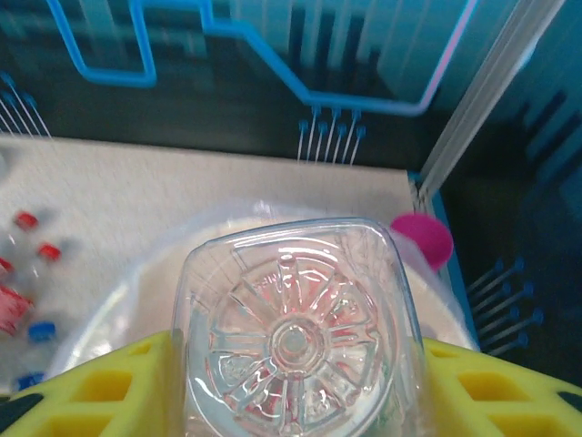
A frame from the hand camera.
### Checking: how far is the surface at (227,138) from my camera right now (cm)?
69.9 centimetres.

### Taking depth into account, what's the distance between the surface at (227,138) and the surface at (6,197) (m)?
0.401 metres.

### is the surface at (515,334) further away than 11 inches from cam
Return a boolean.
True

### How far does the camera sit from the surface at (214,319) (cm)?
8.8 centimetres.

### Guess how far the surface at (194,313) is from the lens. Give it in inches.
3.5 inches.

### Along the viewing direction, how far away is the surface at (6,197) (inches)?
24.3 inches.

